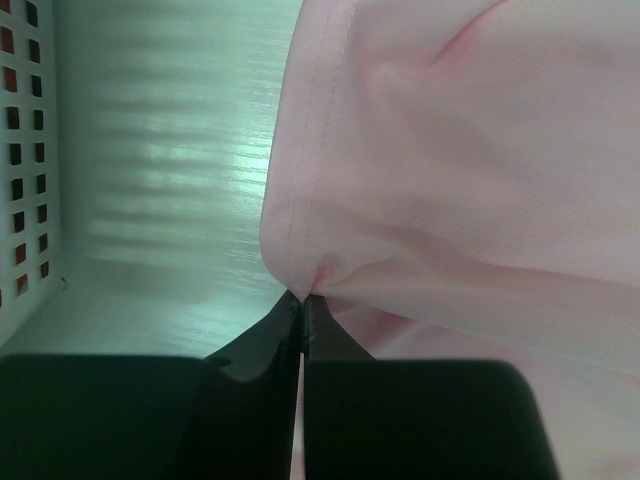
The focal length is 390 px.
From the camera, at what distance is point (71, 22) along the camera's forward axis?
14.2cm

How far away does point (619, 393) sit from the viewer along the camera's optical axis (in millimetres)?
150

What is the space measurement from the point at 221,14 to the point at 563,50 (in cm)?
11.6

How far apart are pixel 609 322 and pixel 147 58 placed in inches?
7.68

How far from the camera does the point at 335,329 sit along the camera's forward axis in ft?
0.317

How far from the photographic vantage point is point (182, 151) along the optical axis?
15.0 cm

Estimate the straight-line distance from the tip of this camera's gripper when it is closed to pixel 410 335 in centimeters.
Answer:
4.6

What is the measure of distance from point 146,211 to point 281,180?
57 millimetres

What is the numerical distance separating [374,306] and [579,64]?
107 millimetres

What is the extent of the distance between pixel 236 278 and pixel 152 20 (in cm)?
10.0

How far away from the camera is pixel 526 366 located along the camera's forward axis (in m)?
0.151

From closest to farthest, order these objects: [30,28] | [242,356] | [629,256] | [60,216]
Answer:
[242,356] → [30,28] → [629,256] → [60,216]

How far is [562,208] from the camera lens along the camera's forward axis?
138 mm

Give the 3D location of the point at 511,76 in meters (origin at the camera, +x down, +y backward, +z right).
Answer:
(-0.056, -0.129, 0.064)

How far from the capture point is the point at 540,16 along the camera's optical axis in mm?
124

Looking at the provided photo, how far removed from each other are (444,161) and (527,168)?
2.9 centimetres

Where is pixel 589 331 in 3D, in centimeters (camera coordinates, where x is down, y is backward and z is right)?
(3.2, -14.3, 9.9)

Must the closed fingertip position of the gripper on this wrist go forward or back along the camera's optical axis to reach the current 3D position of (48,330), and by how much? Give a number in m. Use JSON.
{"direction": "forward", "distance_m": 0.022}

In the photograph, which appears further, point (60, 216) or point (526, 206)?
point (60, 216)

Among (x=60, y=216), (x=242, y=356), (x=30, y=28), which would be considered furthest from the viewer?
(x=60, y=216)

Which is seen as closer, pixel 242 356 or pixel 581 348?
pixel 242 356

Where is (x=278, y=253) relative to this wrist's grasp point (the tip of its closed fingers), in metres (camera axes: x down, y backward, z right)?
(-0.013, -0.001, -0.010)

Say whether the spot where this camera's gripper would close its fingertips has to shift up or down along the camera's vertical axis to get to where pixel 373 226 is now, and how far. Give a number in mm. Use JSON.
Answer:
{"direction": "up", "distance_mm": 23}

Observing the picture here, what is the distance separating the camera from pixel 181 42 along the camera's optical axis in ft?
0.463

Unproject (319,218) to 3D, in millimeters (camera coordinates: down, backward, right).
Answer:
(-9, -146, 0)

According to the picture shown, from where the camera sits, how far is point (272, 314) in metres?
0.108

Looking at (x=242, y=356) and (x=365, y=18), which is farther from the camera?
(x=365, y=18)
